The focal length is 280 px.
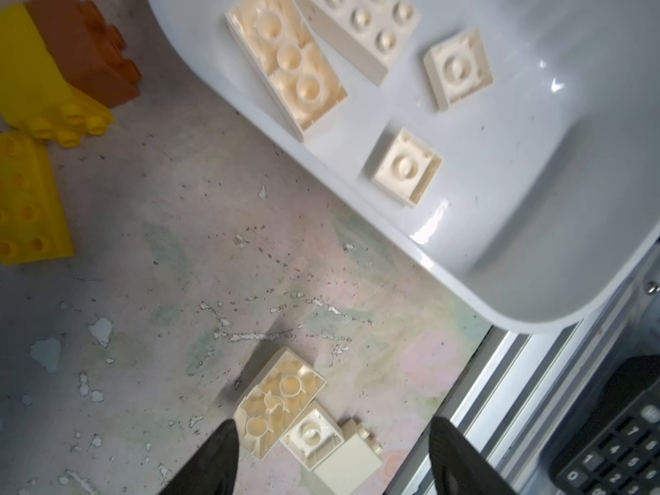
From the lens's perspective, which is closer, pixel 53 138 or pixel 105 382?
pixel 53 138

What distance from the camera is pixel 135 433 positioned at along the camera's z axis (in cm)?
17.8

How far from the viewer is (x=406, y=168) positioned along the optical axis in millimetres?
169

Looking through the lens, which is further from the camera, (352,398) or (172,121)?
(352,398)

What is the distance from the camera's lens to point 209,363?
0.179 meters

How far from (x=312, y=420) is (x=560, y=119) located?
0.818 feet

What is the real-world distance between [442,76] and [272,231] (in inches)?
5.16

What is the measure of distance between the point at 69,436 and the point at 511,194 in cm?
32.4

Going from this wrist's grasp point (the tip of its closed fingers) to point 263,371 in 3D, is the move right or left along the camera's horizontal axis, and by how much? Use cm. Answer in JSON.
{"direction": "left", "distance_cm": 4.2}

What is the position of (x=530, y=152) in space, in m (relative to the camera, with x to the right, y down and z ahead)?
(0.134, -0.058, 0.186)

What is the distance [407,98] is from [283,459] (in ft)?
0.790

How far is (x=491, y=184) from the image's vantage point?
185 mm

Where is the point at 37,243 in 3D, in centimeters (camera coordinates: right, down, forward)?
(-15.7, -0.2, 15.2)

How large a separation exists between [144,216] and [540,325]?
0.713ft

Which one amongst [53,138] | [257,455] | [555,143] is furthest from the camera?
[555,143]

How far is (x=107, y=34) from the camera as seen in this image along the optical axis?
0.465 feet

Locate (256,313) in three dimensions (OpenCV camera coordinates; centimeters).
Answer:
(-4.7, 4.1, 17.9)

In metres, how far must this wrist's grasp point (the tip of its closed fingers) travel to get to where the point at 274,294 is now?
0.100

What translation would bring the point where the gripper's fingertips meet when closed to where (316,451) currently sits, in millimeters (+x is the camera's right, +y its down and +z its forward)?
(-10, 77, 97)

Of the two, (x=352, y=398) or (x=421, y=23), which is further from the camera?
(x=352, y=398)

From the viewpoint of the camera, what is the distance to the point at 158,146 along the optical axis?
0.164 metres

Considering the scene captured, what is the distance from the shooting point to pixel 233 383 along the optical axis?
182 millimetres

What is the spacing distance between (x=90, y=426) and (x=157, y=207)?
139 millimetres

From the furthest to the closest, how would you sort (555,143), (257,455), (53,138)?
(555,143) → (257,455) → (53,138)

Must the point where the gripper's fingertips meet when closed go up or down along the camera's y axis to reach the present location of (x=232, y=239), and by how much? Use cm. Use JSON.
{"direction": "up", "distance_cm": 6.1}

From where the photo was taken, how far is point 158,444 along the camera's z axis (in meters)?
0.180

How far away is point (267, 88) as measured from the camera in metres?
0.161
